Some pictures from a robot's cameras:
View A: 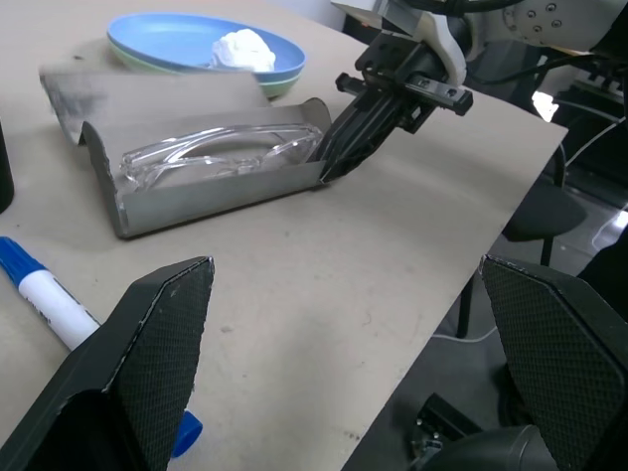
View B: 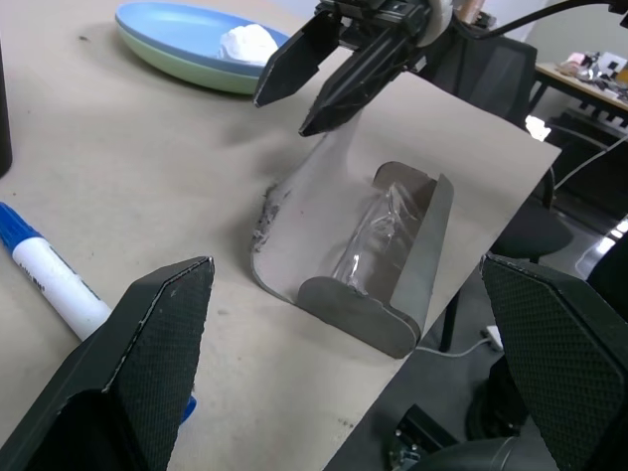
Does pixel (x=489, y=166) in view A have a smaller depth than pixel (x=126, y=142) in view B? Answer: No.
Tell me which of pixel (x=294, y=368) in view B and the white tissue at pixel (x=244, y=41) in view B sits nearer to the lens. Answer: Pixel (x=294, y=368) in view B.
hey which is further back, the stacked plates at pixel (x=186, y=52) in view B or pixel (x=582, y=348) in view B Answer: The stacked plates at pixel (x=186, y=52) in view B.
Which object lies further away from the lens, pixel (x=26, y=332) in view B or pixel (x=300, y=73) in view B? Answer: Pixel (x=300, y=73) in view B.
